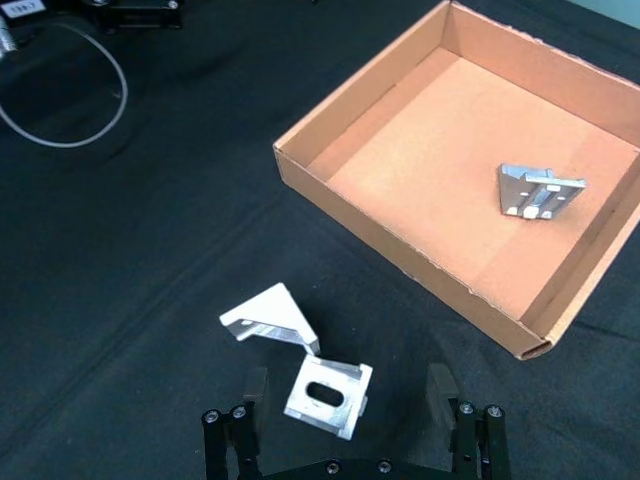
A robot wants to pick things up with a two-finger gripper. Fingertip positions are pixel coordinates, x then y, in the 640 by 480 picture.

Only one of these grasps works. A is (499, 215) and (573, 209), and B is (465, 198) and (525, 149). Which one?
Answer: A

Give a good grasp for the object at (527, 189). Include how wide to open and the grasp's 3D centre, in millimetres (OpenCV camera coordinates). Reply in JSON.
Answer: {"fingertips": [[520, 163], [538, 223]], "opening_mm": 48, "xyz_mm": [142, -33, 264]}

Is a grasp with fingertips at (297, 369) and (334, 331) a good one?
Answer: Yes

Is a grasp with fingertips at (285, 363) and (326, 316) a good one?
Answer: Yes

